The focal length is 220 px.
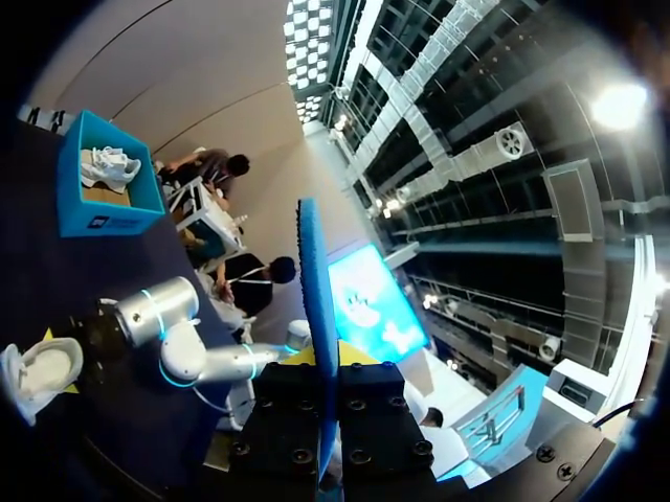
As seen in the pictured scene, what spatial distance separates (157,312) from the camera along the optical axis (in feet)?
1.014

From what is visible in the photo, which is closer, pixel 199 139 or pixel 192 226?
pixel 192 226

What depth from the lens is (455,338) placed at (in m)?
6.780

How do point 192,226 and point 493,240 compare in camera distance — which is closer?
point 192,226

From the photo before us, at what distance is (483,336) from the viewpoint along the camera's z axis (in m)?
5.752

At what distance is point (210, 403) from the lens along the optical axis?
1.664 ft

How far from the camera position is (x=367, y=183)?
722.1cm

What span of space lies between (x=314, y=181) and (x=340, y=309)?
4.534ft

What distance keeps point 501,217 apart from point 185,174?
19.141 ft

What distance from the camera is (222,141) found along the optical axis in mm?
1966

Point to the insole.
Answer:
(316, 315)

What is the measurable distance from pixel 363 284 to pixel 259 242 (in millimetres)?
1110

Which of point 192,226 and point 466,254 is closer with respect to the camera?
point 192,226

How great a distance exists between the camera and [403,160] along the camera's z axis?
18.239 ft

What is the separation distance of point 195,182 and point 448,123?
494.7 cm

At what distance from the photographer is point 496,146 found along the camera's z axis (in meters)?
2.706

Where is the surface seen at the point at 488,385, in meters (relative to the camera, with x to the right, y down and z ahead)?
(5.407, 4.508, 5.313)

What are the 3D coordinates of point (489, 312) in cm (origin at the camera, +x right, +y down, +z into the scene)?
(466.8, 167.6, 527.8)
